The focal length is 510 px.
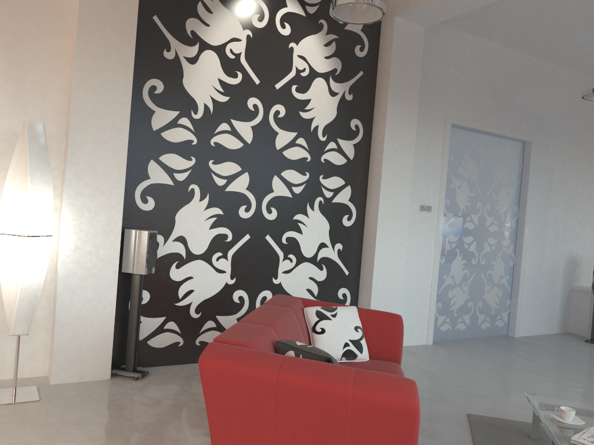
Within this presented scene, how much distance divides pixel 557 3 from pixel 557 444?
4069mm

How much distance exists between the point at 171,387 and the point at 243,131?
216 cm

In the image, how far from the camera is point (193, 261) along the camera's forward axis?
4281 millimetres

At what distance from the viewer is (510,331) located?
6.53 metres

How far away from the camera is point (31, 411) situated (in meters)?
3.13

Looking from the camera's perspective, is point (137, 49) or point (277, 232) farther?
point (277, 232)

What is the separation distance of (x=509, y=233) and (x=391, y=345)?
144 inches

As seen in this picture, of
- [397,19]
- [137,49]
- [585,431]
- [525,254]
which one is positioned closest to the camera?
[585,431]

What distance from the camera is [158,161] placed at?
13.4 feet

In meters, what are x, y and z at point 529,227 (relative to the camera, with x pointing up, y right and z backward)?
(-0.06, 2.95, -6.53)

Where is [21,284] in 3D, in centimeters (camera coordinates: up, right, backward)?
(-39, -172, -322)

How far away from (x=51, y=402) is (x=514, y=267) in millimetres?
5446

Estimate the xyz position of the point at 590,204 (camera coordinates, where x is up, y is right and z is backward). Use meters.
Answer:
(0.26, 4.11, -7.19)

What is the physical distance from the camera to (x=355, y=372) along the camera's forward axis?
2141 mm

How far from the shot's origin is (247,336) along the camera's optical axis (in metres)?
2.42

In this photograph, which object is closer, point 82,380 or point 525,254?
point 82,380

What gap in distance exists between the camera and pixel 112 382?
147 inches

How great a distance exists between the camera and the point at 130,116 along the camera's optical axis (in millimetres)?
3957

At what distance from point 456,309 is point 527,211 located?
1.60 metres

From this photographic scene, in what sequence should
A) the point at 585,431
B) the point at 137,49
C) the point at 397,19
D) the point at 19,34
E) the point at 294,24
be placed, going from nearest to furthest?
the point at 585,431 < the point at 19,34 < the point at 137,49 < the point at 294,24 < the point at 397,19

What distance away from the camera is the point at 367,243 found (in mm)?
5116

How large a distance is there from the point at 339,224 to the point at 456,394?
72.8 inches

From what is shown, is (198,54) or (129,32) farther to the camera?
(198,54)
